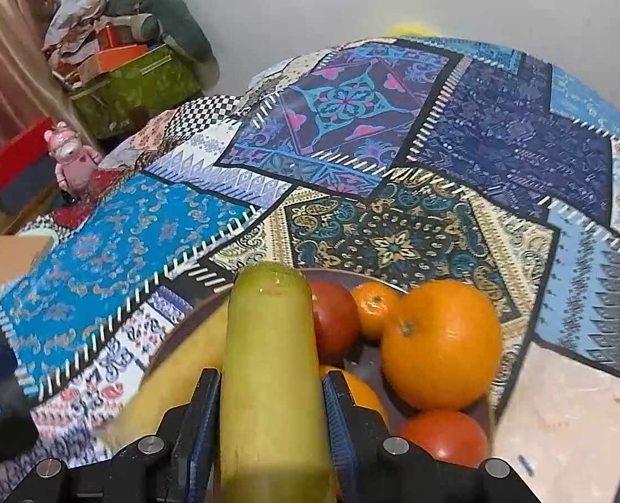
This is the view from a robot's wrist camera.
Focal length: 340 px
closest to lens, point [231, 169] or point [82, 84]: point [231, 169]
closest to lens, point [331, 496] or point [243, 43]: point [331, 496]
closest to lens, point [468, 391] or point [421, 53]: point [468, 391]
